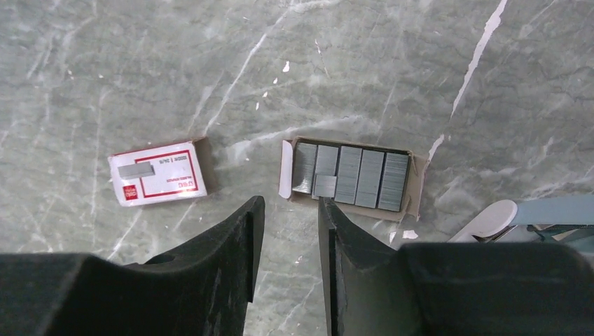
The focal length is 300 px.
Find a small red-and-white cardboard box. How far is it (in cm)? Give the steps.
Location: (164, 173)
Endpoints: (112, 184), (212, 165)
Apparent span = √((212 − 112)² + (184 − 165)²) = 102 px
True span ≈ 7.2 cm
Distance = focal length × true span ÷ apparent span = 300 × 7.2 ÷ 102 = 21.2 cm
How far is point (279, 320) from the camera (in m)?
0.218
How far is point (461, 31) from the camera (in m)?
0.165
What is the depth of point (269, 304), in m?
0.217
